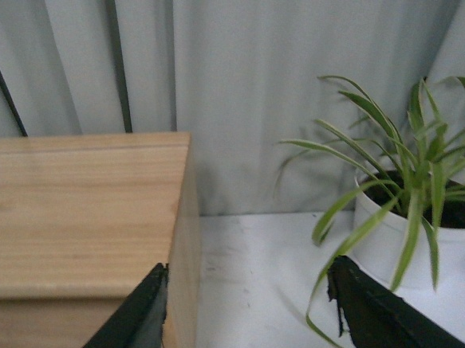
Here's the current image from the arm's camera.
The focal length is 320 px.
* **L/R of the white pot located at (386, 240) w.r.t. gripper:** right
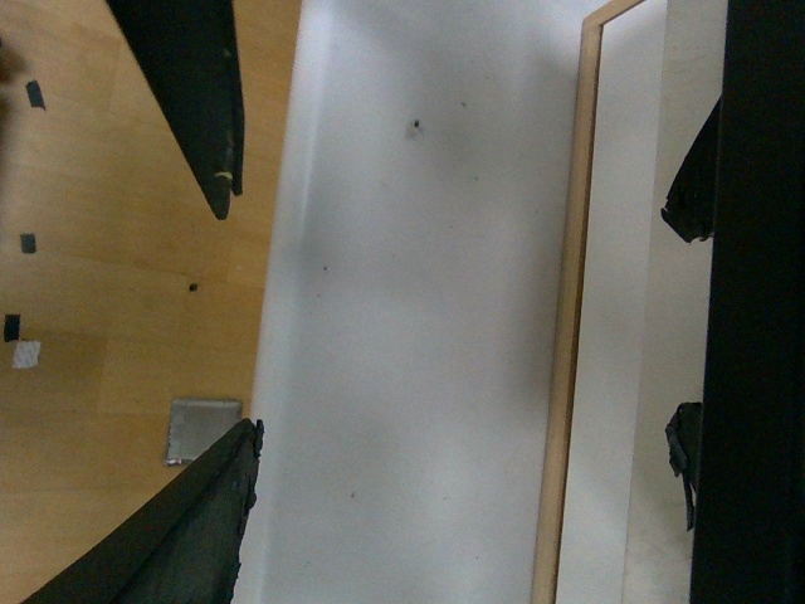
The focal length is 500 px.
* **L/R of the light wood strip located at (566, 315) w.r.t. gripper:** right
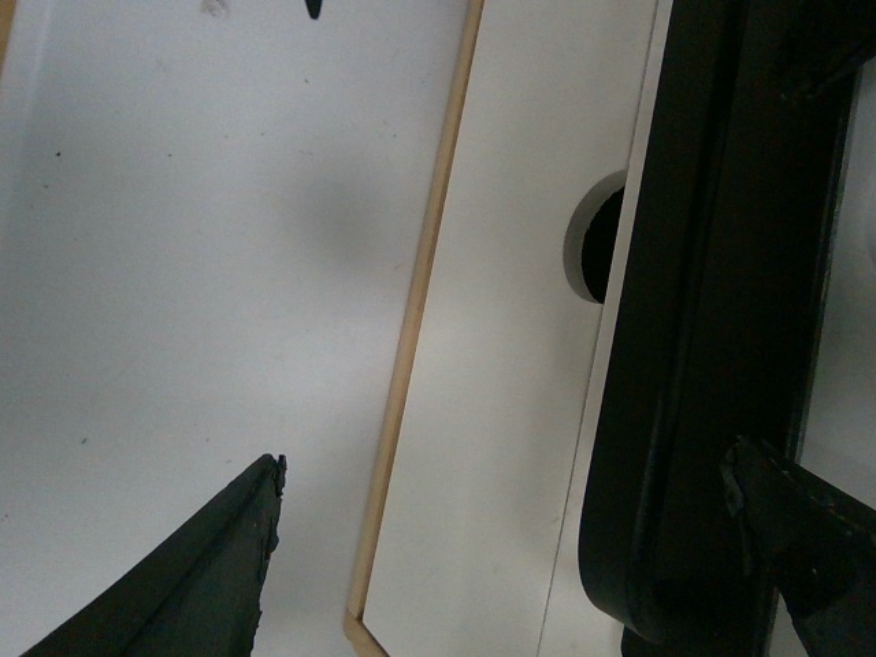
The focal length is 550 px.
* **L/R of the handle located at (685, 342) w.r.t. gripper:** right
